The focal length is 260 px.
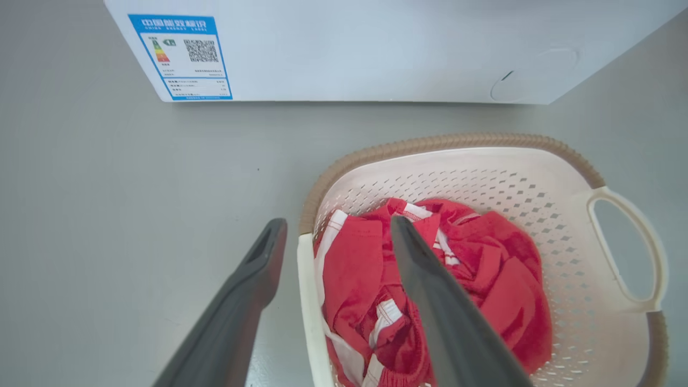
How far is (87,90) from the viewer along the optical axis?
0.33 metres

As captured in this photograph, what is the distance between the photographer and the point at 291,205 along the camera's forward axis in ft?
1.14

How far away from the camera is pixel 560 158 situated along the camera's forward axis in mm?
263

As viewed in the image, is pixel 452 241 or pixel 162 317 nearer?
pixel 162 317

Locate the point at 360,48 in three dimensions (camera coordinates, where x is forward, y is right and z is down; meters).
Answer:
(0.317, 0.019, -0.189)

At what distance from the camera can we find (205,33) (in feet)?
0.87

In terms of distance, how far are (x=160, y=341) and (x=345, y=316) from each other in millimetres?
195

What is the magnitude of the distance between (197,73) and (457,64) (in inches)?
13.27

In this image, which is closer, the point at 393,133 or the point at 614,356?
the point at 614,356

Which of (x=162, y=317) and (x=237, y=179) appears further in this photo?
(x=237, y=179)

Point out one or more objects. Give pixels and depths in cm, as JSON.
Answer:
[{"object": "white washer", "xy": [376, 49], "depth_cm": 32.2}, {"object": "clothes", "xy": [484, 258], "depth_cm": 29.8}, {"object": "blue energy label", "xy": [180, 56], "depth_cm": 28.4}]

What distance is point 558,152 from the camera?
25.7 centimetres

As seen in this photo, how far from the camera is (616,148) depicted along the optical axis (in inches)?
22.23

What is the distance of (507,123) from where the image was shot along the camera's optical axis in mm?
493

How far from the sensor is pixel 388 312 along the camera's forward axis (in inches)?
10.80

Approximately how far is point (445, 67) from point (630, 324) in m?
0.36

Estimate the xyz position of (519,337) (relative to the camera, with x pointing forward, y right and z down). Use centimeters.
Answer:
(27.4, 18.5, 14.1)

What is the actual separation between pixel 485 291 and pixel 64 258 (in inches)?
17.98
